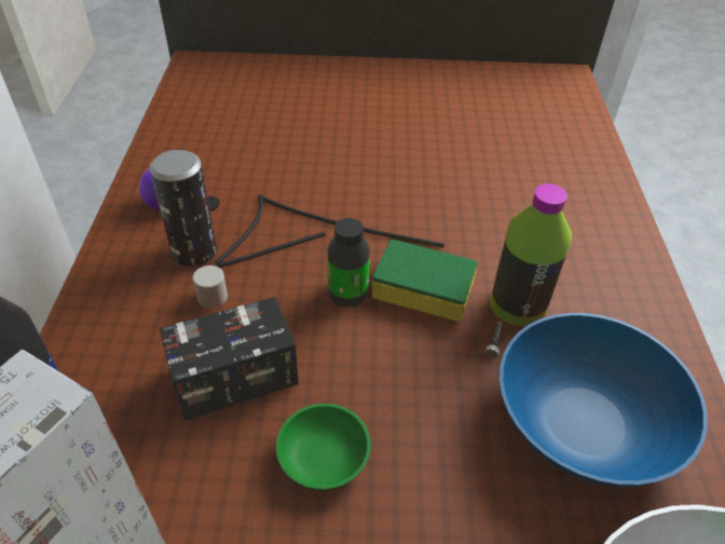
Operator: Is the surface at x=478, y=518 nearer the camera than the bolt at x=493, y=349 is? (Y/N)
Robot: Y
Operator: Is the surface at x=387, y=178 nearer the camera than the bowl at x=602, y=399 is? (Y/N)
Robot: N
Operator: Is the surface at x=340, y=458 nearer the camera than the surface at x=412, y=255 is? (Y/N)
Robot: Y
